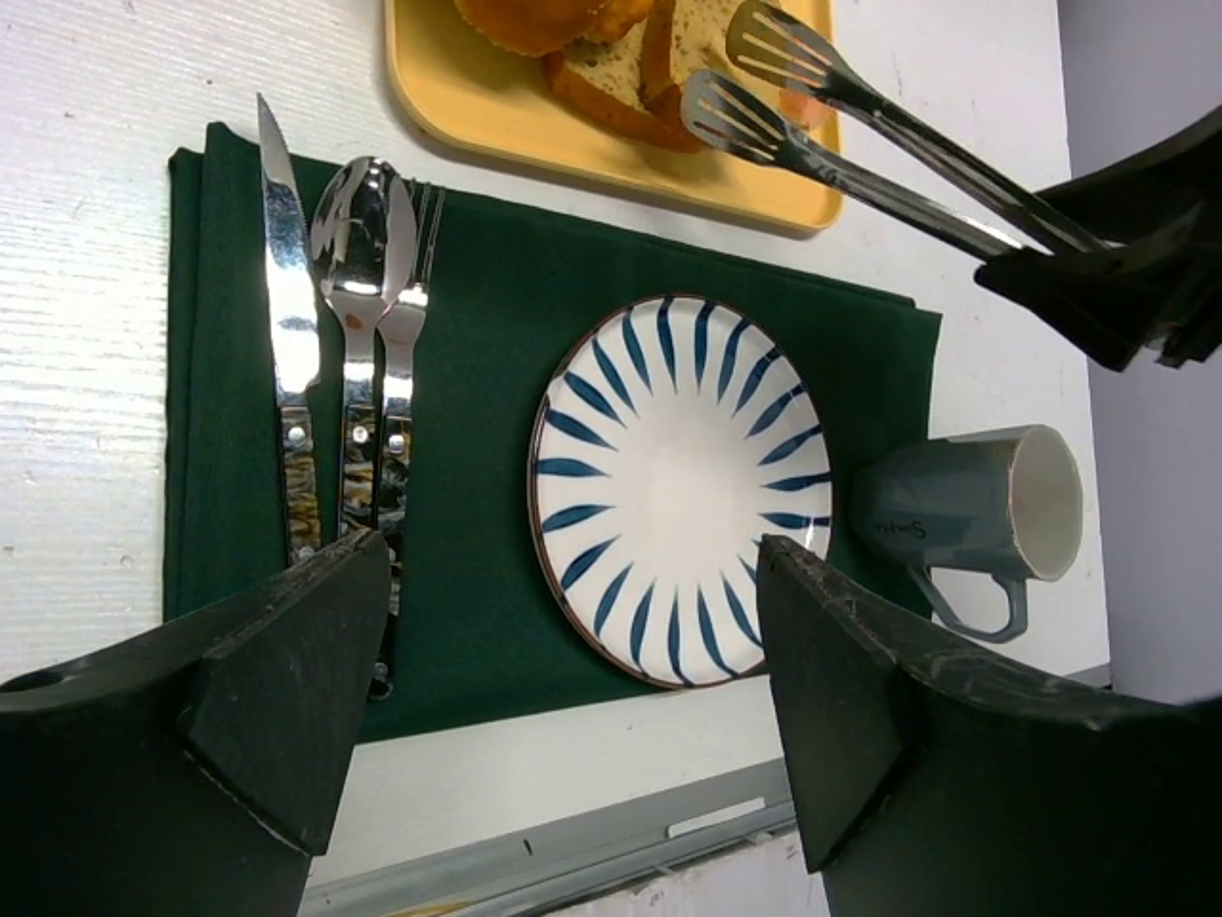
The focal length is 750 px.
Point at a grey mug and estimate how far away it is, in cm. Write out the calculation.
Position in the image: (972, 507)
Opposite edges: (915, 578), (1055, 432)
Span in pixels = √((1055 - 915)² + (578 - 432)²) = 202 px
Actual span ≈ 11.6 cm
Distance = focal length × actual span / span in pixels = 750 × 11.6 / 202 = 43.1 cm
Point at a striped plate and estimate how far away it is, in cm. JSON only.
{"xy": [678, 488], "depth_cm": 39.6}
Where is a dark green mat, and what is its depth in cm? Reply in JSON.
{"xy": [478, 574], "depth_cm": 33.2}
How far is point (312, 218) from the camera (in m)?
0.30
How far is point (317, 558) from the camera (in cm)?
12.4
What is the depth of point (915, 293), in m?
0.55
